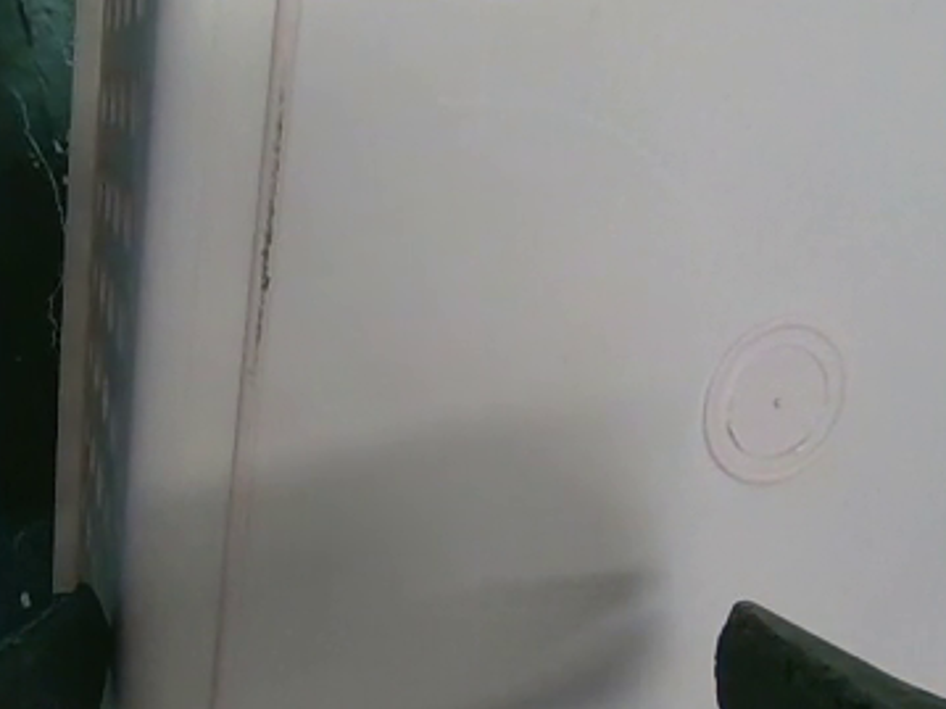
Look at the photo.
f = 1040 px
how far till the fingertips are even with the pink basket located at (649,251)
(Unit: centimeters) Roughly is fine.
roughly 3 centimeters
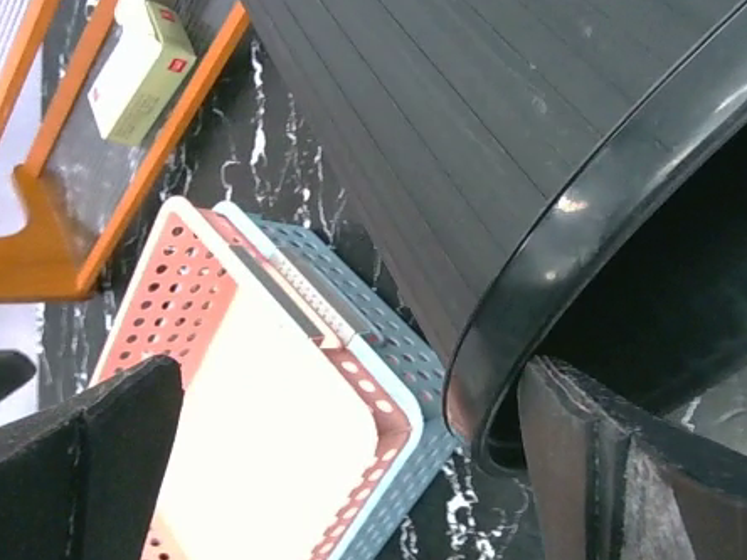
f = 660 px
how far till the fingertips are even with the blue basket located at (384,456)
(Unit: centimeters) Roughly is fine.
roughly 6 centimeters
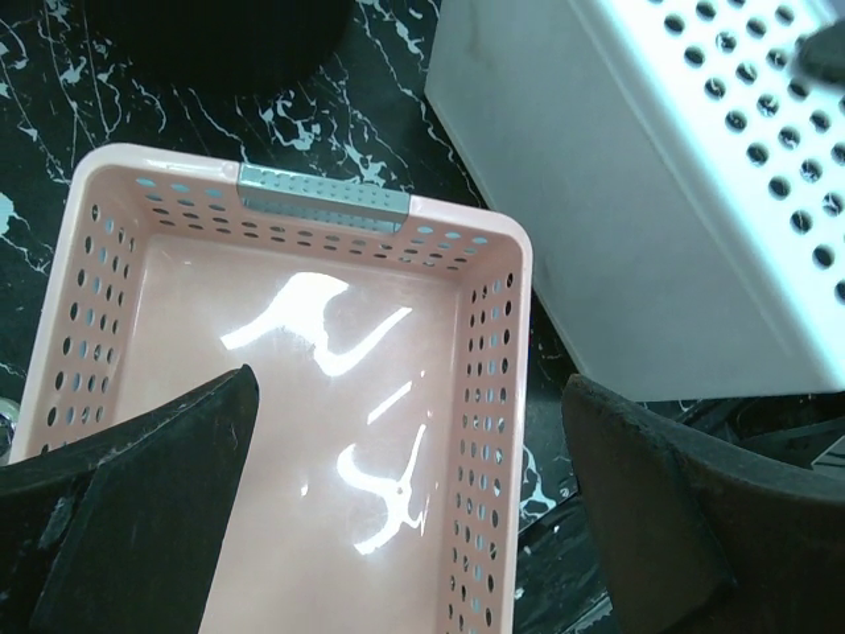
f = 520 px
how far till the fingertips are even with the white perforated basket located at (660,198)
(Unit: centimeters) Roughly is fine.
roughly 10 centimeters
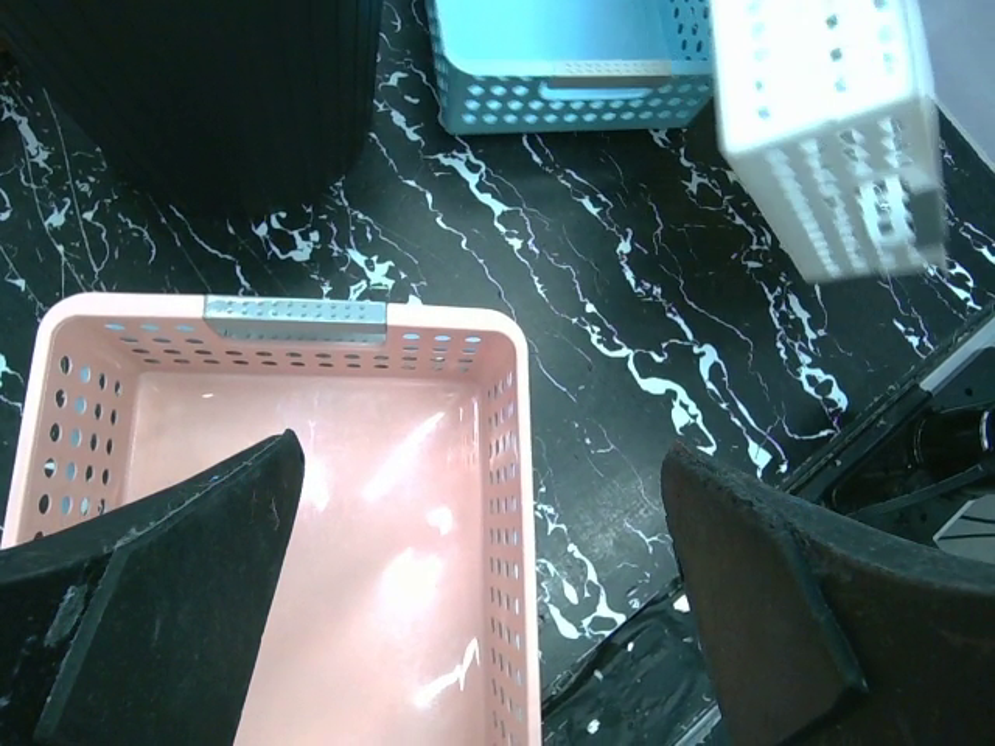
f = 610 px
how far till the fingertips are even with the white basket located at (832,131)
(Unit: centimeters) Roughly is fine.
roughly 17 centimeters
